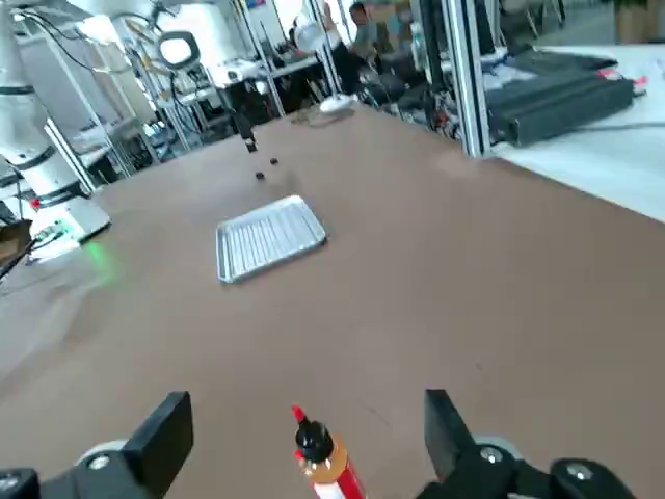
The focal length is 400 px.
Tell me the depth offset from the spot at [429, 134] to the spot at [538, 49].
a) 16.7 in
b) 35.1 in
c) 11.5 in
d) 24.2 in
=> a
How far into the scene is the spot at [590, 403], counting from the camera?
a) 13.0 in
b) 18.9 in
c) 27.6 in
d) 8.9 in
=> a
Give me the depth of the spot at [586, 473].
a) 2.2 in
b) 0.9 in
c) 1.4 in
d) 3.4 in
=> d
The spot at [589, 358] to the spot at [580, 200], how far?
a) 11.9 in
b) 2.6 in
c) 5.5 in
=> a
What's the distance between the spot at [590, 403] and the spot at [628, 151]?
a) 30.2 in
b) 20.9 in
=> b
